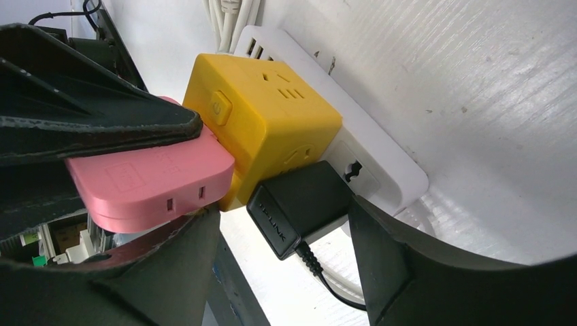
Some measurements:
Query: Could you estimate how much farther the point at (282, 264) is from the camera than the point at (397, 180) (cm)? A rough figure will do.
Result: My estimate is 12 centimeters.
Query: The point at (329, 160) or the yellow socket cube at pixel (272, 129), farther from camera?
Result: That would be the point at (329, 160).
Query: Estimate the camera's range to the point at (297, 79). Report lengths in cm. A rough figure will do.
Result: 15 centimeters, roughly.
